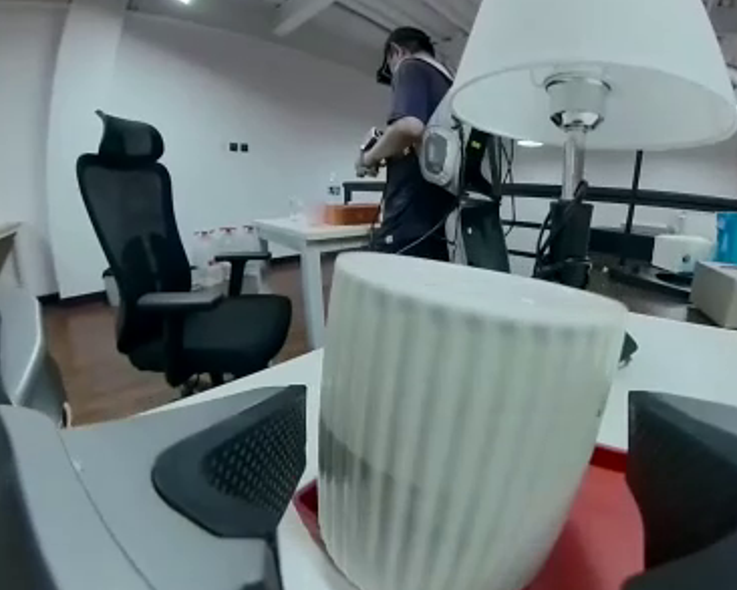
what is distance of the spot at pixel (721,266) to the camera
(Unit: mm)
about 233 mm
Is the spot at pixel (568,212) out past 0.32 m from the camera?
no
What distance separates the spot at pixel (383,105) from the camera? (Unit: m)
about 4.078 m
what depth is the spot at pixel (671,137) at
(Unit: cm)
about 14.5 cm
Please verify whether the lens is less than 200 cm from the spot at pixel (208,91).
no
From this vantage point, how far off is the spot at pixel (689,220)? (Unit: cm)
about 56.4 cm
